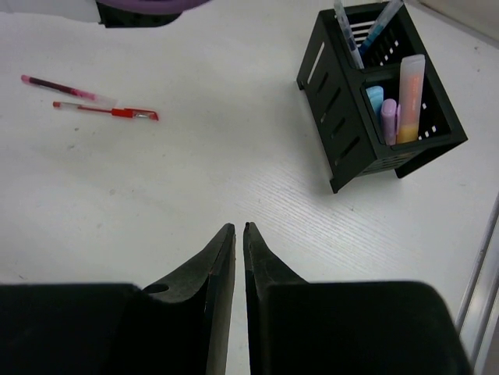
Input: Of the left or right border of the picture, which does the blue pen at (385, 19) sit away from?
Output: left
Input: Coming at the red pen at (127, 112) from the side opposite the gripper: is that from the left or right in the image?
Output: left
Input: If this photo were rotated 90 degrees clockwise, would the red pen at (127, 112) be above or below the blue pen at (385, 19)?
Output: above
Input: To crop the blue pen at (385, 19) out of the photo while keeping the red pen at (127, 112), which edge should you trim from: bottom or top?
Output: top
